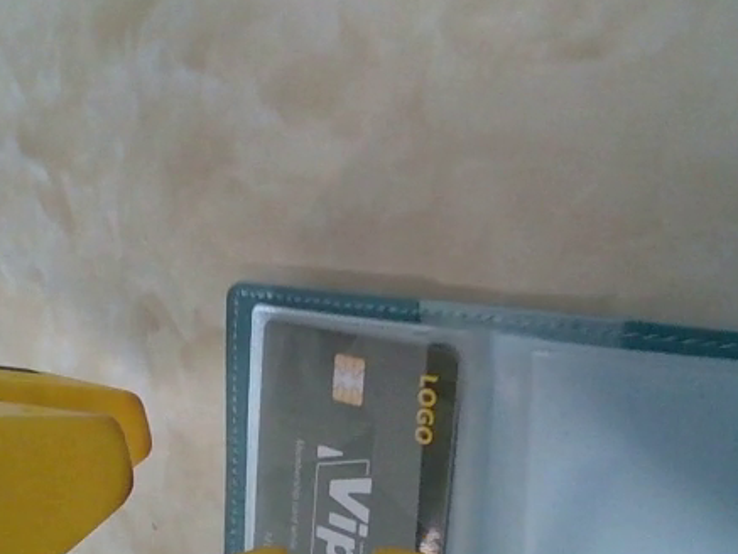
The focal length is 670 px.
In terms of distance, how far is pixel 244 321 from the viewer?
0.598 feet

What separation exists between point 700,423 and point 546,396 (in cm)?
2.6

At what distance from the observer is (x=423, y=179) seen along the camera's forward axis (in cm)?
15.2

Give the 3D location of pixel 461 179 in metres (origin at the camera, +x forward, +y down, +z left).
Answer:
(0.147, -0.021, -0.020)

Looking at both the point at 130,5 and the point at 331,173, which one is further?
the point at 130,5

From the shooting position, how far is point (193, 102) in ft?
0.635

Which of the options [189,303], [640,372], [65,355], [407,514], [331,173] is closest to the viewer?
[640,372]

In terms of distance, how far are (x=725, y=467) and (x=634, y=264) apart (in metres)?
0.039

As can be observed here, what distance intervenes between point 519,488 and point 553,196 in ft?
0.190

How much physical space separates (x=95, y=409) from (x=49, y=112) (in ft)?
0.463

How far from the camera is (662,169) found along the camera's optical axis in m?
0.124

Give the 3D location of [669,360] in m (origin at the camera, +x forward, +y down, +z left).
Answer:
(0.114, 0.014, -0.051)

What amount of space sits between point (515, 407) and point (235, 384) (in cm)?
8.7

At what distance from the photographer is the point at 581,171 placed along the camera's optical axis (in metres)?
0.132

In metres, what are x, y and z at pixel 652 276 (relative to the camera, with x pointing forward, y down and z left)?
(0.125, 0.000, -0.052)

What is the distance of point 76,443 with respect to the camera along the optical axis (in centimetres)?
10.4

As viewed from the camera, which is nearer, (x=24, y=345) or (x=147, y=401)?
(x=147, y=401)

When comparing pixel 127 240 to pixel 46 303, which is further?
pixel 46 303

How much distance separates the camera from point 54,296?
0.781ft

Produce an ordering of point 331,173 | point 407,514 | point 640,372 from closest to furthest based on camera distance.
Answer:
point 640,372
point 407,514
point 331,173

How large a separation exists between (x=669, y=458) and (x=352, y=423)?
0.069 meters

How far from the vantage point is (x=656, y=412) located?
115mm

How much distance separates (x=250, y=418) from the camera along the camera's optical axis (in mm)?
180
